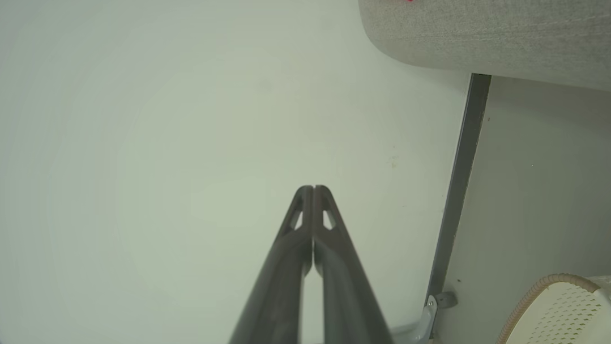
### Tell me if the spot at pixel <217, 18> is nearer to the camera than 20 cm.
No

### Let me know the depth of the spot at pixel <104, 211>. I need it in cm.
About 61.9 cm

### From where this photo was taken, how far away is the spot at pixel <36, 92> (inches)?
About 20.0 in

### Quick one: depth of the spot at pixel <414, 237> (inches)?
About 29.9 in

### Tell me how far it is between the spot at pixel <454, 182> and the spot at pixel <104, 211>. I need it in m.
About 0.830 m

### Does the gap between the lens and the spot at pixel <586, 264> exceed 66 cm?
No

